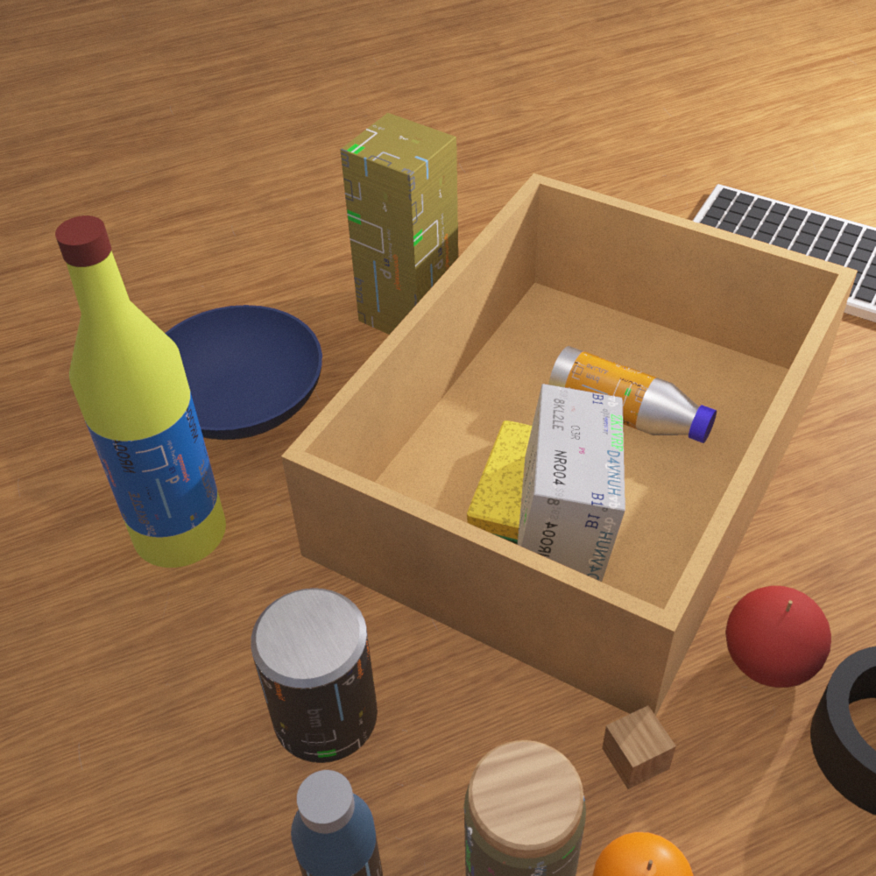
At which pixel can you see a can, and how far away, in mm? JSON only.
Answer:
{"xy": [316, 674], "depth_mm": 673}

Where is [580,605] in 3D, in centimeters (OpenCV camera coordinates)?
(9.3, 10.9, 71.0)

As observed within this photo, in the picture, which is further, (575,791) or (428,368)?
(428,368)

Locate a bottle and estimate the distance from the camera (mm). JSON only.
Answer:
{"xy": [638, 392], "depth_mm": 916}

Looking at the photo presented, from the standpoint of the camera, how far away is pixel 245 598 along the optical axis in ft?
2.768

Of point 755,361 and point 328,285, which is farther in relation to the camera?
point 328,285

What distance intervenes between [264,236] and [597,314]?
366mm

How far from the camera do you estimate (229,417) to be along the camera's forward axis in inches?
38.20

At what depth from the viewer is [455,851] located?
0.707 meters

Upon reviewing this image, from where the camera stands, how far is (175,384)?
75.0 centimetres

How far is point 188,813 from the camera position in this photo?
72.9 cm

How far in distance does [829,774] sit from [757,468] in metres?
0.210

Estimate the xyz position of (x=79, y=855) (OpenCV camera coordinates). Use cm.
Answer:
(-23.4, 27.3, 71.2)

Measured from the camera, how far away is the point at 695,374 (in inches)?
39.06

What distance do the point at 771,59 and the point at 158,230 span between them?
792 millimetres

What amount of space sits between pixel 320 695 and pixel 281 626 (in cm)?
5.1

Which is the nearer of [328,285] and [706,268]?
[706,268]

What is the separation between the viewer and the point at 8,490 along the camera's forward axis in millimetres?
925

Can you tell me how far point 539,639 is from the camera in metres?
0.765
